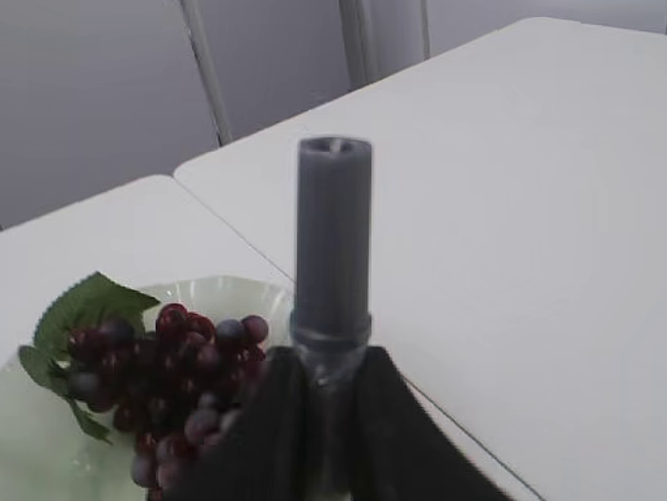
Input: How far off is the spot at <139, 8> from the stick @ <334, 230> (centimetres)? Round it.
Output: 104
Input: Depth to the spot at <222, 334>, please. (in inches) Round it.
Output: 14
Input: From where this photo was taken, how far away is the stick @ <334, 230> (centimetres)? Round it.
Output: 10
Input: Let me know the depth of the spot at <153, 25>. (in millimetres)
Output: 1033
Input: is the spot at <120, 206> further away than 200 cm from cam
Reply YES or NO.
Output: NO
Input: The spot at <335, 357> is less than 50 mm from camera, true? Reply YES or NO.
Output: NO
